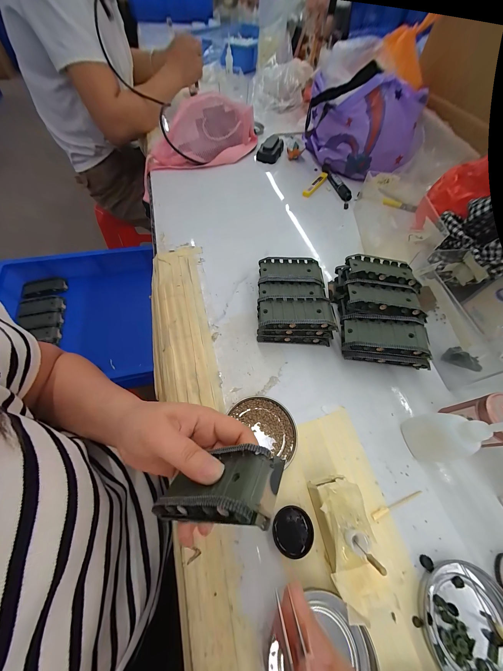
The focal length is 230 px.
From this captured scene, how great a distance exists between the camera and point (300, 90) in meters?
0.698

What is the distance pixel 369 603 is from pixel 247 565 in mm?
94

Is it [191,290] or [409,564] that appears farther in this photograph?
[191,290]

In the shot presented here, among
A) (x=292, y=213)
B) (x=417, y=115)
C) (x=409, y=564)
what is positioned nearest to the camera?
(x=409, y=564)

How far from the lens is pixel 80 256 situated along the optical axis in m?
0.591

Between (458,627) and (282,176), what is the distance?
79.7 centimetres

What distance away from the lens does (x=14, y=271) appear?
0.583m

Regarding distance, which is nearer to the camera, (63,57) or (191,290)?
(191,290)

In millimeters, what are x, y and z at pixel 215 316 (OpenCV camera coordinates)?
(-51, -27, 325)

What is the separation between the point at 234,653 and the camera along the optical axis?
170mm

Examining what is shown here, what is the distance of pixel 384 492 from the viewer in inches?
8.94

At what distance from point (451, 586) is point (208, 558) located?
210 mm

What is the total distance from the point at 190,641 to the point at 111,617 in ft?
0.220

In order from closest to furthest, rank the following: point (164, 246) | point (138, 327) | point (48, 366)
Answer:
point (48, 366) < point (164, 246) < point (138, 327)

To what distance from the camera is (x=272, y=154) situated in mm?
567

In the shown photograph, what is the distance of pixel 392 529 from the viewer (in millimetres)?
213

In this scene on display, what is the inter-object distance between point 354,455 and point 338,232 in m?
0.709

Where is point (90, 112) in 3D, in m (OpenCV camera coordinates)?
(-0.437, -0.603, 0.613)

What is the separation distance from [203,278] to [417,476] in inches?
14.39

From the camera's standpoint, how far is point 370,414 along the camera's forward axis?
265mm

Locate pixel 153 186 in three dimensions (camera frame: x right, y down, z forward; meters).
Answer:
(-0.236, -0.357, 0.545)

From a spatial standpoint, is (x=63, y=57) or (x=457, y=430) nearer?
(x=457, y=430)

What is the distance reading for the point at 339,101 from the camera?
469 millimetres
